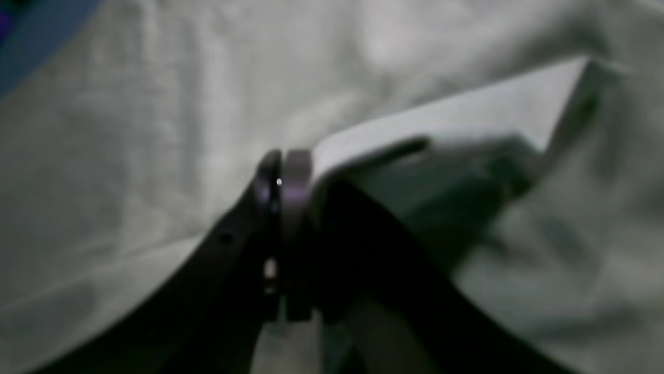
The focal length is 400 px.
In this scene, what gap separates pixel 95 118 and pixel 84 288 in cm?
14.2

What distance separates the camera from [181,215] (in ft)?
0.723

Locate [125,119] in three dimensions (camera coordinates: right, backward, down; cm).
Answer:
(-15.3, -28.8, -5.0)

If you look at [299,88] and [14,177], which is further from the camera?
[14,177]

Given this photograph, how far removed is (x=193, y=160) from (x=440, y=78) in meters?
0.143

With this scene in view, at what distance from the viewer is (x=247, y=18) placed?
24.5cm

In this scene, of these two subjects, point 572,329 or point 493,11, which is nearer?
point 572,329

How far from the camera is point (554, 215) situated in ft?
0.402

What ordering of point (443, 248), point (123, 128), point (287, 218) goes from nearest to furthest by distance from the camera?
1. point (287, 218)
2. point (443, 248)
3. point (123, 128)

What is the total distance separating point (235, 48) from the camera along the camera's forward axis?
0.243 m

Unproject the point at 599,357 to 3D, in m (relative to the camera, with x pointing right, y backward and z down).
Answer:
(0.071, -0.109, 0.046)

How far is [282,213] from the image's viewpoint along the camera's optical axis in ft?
0.299

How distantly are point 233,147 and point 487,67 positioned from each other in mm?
130

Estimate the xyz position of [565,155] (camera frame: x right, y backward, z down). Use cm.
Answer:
(6.8, -12.2, -0.9)

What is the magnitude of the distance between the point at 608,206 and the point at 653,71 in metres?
0.044

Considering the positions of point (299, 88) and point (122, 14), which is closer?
point (299, 88)

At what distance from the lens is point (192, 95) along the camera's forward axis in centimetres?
25.0

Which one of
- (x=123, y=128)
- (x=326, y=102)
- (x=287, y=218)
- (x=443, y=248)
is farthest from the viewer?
(x=123, y=128)

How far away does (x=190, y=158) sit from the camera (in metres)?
0.232

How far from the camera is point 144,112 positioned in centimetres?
27.5

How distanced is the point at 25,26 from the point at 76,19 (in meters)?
0.160

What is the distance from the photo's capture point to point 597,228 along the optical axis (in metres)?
0.119

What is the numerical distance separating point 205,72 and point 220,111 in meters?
0.036
